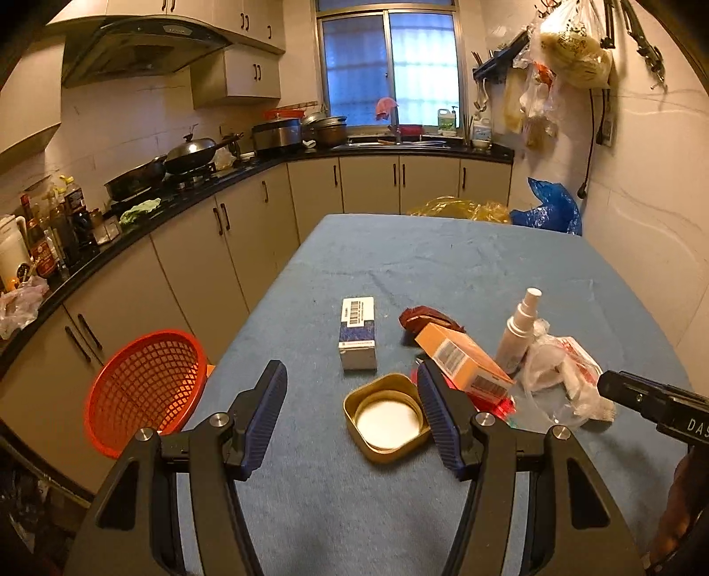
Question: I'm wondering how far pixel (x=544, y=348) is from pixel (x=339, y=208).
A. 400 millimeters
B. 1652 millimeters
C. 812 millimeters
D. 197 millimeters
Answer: B. 1652 millimeters

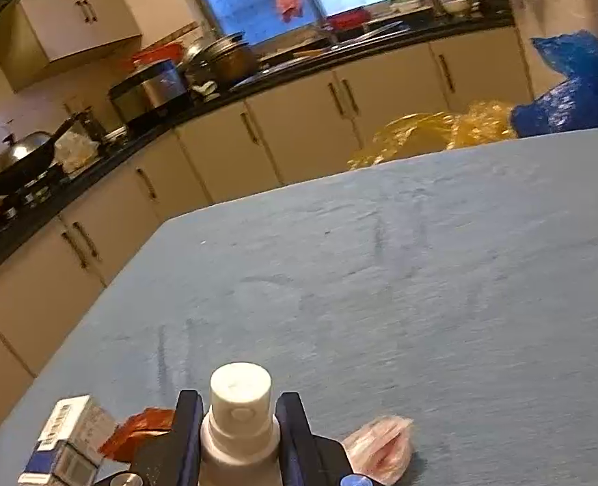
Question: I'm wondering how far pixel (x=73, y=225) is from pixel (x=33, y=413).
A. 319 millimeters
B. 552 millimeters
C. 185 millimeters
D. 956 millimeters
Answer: D. 956 millimeters

